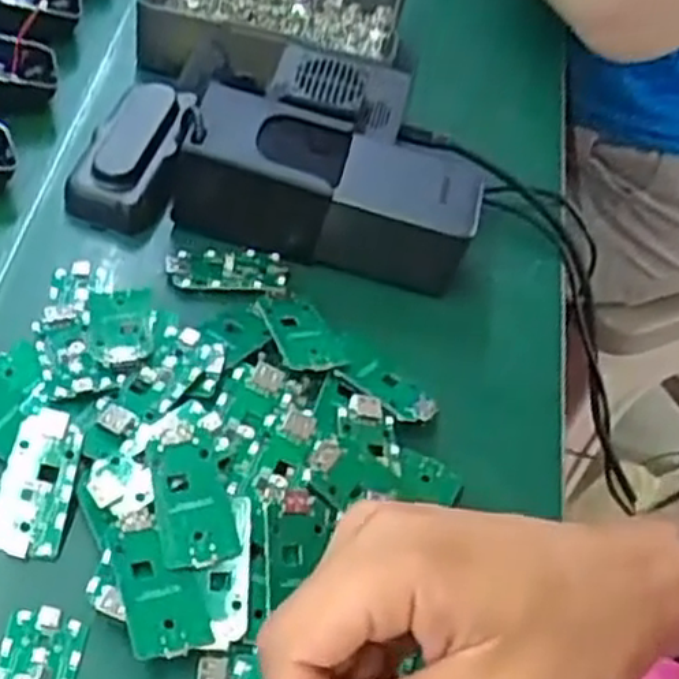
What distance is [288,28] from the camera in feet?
2.150

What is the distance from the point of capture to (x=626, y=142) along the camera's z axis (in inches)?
30.88

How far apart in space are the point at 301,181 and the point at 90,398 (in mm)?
156

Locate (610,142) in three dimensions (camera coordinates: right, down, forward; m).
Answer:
(0.213, -0.156, 0.783)

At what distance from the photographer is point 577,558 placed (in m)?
0.254

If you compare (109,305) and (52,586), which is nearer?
(52,586)

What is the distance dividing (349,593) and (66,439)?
0.204 meters

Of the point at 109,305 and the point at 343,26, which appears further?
the point at 343,26

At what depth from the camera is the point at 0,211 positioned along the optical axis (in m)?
0.514

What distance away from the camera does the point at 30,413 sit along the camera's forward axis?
39.7cm

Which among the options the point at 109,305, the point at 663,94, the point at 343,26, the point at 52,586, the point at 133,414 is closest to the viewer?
the point at 52,586

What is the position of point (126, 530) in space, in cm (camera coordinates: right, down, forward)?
(-9.0, 8.0, 36.9)

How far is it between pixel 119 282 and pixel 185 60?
0.594 ft

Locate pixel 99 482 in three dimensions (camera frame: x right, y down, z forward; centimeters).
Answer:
(-10.4, 6.2, 38.1)

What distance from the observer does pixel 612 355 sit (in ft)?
2.992

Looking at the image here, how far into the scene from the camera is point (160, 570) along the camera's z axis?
0.362 m

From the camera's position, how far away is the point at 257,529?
14.91 inches

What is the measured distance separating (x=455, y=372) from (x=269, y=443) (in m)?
0.122

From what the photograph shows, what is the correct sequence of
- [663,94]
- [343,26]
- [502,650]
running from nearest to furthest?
[502,650] → [343,26] → [663,94]

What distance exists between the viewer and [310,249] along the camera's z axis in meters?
0.510

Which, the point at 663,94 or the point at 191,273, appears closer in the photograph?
the point at 191,273

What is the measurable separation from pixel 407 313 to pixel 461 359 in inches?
1.57

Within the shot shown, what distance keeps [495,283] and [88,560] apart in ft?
0.921
